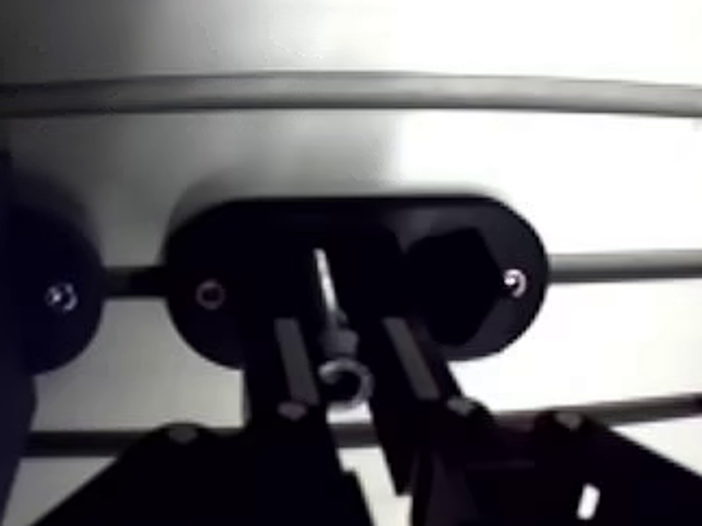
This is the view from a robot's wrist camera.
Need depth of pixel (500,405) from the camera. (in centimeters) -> 25.0
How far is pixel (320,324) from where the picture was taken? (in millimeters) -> 188
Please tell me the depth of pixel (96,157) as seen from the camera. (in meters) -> 0.205
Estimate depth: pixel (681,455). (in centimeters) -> 27.2
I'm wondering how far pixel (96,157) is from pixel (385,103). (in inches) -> 3.0
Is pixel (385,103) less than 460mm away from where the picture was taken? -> yes
